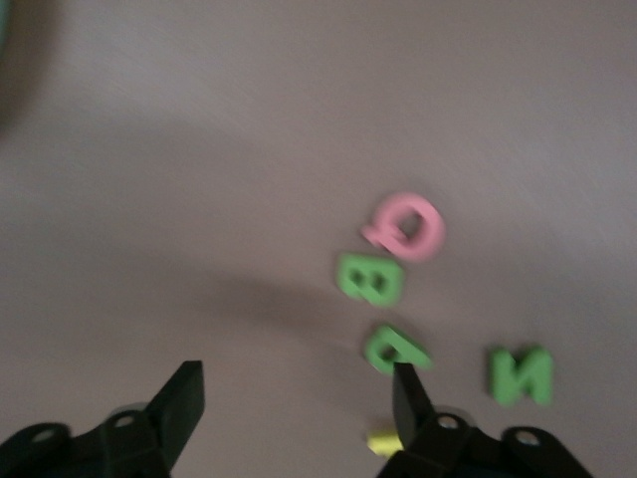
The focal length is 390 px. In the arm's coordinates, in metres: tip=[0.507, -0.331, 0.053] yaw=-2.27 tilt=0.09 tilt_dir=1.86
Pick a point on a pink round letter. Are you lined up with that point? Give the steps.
Pink round letter: pixel (385, 234)
Spot straight below the gripper: (309, 334)
Offset right in the picture ≈ 0.042 m
Offset up in the picture ≈ 0.059 m
Picture right, in the arm's axes = (cos(yaw), sin(yaw)) = (cos(-2.27), sin(-2.27)) = (-0.644, -0.765)
Picture up, in the arm's axes = (-sin(yaw), cos(yaw)) = (0.765, -0.644)
Move = offset right * picture right + offset up * picture up = 0.042 * (-0.644, -0.765) + 0.059 * (0.765, -0.644) = (0.018, -0.070) m
Goal = tip + move = (0.507, -0.331) + (0.018, -0.070) = (0.525, -0.401) m
Distance to move = sqrt(0.018^2 + (-0.070)^2) = 0.072 m
Lined up (within 0.02 m)? 0.072 >= 0.02, so no
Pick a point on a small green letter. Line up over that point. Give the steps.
Small green letter: pixel (514, 378)
Spot straight below the gripper: (309, 334)
Offset right in the picture ≈ 0.114 m
Offset up in the picture ≈ -0.023 m
Picture right, in the arm's axes = (cos(yaw), sin(yaw)) = (cos(-2.27), sin(-2.27)) = (-0.644, -0.765)
Picture up, in the arm's axes = (-sin(yaw), cos(yaw)) = (0.765, -0.644)
Move = offset right * picture right + offset up * picture up = 0.114 * (-0.644, -0.765) + (-0.023) * (0.765, -0.644) = (-0.091, -0.072) m
Goal = tip + move = (0.507, -0.331) + (-0.091, -0.072) = (0.416, -0.403) m
Distance to move = sqrt((-0.091)^2 + (-0.072)^2) = 0.116 m
Lined up before the move (within 0.02 m)? 0.116 >= 0.02, so no
